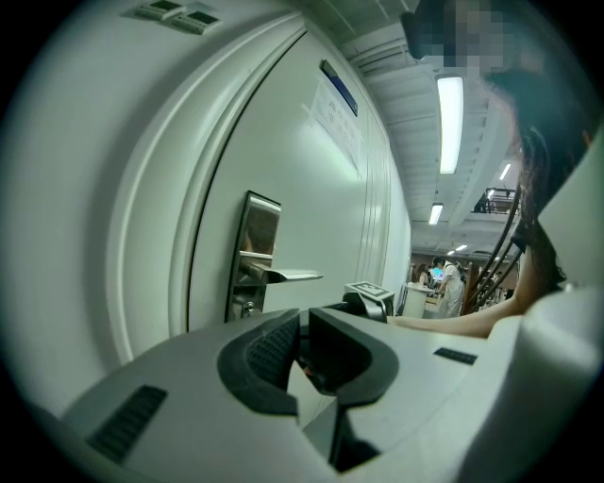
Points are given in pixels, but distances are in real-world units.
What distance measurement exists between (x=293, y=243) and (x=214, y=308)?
0.190m

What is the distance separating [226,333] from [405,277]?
3.680 m

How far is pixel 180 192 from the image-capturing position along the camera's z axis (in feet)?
0.474

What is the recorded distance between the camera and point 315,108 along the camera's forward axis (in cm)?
32.1

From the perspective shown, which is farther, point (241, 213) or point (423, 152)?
point (423, 152)

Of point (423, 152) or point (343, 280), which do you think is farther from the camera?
point (423, 152)

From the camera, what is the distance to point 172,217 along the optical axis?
0.459 ft

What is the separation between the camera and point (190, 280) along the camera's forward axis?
0.166 meters

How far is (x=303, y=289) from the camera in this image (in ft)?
1.108

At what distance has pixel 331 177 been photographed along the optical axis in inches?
15.38

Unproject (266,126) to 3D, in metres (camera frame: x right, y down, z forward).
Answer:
(-0.070, -0.219, 0.229)

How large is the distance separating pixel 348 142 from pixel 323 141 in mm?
183

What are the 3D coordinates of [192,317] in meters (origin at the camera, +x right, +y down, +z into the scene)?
(-0.164, 0.115, 0.165)

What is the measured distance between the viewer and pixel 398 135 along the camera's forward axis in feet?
3.996

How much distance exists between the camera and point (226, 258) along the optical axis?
203mm

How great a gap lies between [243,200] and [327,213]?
23.8 centimetres

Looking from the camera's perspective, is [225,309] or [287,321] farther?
[225,309]

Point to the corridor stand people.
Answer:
[445,284]
